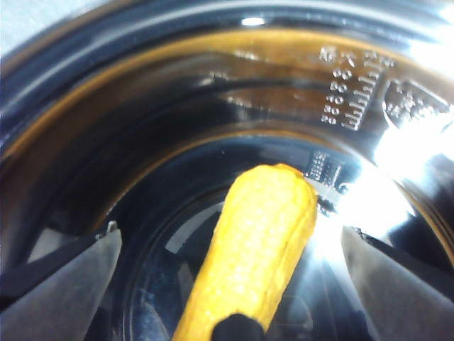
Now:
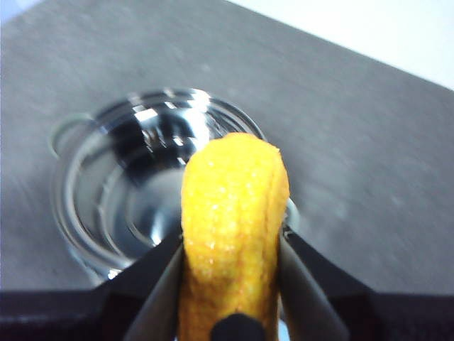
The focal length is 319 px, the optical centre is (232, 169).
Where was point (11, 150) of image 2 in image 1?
out of view
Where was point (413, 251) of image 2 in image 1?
out of view
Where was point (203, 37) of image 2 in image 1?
out of view
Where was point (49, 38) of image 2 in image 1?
out of view
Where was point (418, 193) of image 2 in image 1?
out of view
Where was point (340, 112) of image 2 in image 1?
out of view
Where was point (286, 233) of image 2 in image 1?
on the gripper
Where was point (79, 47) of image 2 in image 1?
out of view
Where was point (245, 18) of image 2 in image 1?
out of view
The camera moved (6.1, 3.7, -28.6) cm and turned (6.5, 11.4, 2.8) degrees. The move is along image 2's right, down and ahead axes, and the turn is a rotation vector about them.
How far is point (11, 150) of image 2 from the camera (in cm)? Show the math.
In image 1: out of view, so can't triangulate
Depth by eye ≈ 51.3 cm
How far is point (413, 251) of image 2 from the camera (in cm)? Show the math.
In image 1: out of view, so can't triangulate
Depth by eye ≈ 44.5 cm
